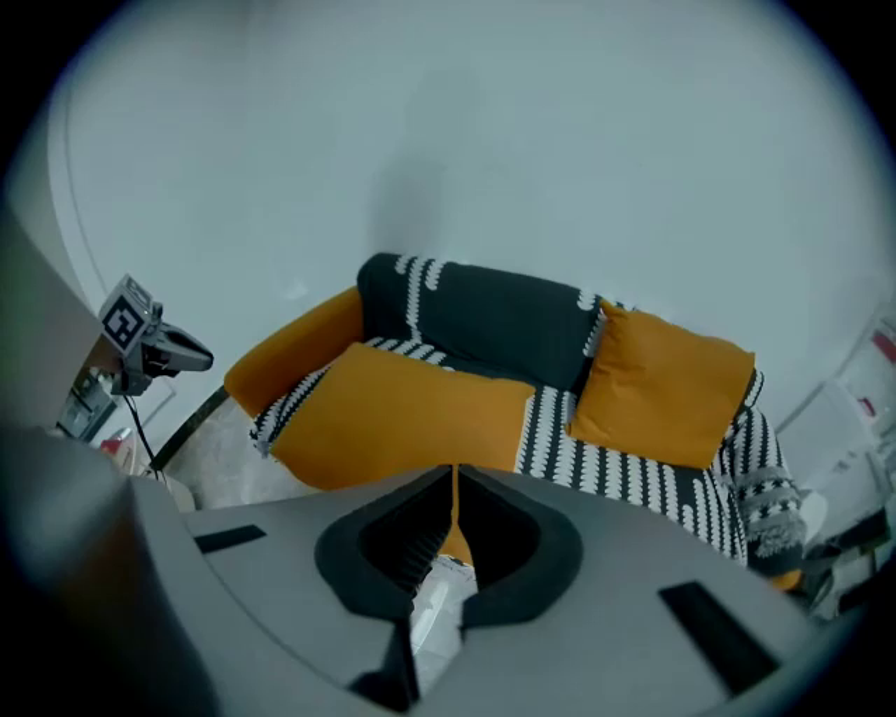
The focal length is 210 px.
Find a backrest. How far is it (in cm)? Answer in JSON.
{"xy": [534, 326], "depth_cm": 56.1}
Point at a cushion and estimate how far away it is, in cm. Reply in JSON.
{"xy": [636, 387], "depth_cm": 35.7}
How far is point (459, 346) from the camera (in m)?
0.680
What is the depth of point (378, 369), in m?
0.481
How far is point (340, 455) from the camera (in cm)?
34.6
